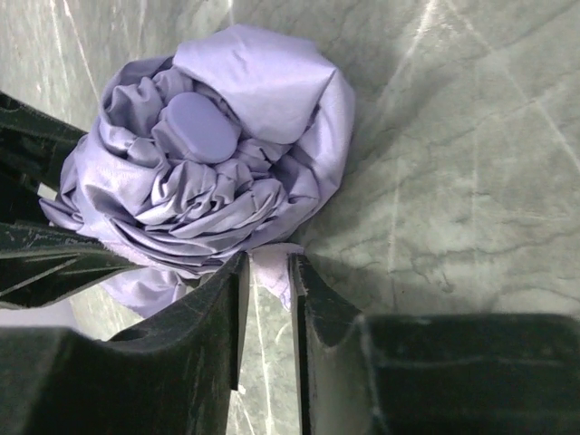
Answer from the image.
1. Quick one: depth of the spot at (408, 186), in cm?
10.8
2. Quick one: depth of the spot at (437, 217), in cm?
10.4
3. Quick one: depth of the spot at (188, 315), in cm?
8.6
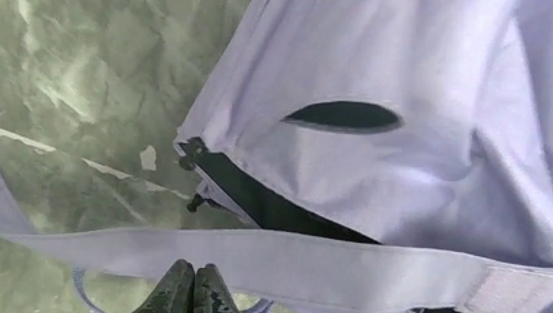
4. Quick one: depth of the spot at (228, 265), in cm?
17.4
5. Quick one: depth of the spot at (105, 191), in cm?
20.3
6. Quick one: depth of the spot at (432, 200), in cm?
16.4
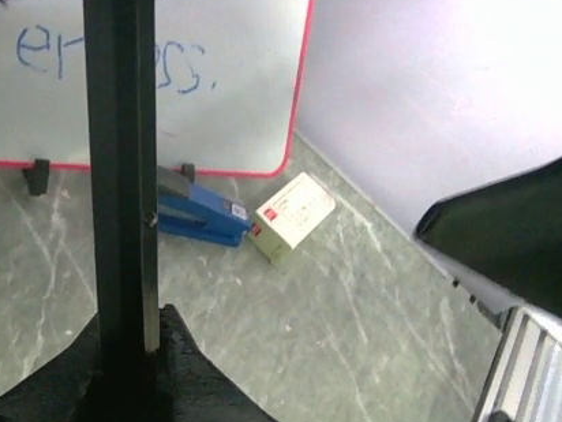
7. Quick one: depth of the spot at (448, 321), in cm?
74.0
8. Quick one: depth of the spot at (232, 277), in cm?
58.7
9. Quick one: depth of the spot at (322, 251), in cm?
68.6
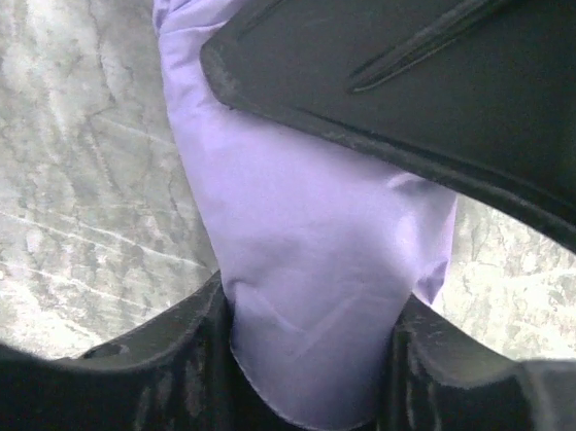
10. Quick one: depth of the spot at (372, 190), in cm?
9.2
11. Quick one: depth of the spot at (200, 382), in cm?
8.6
12. Quick one: depth of the spot at (314, 373), in cm?
10.4
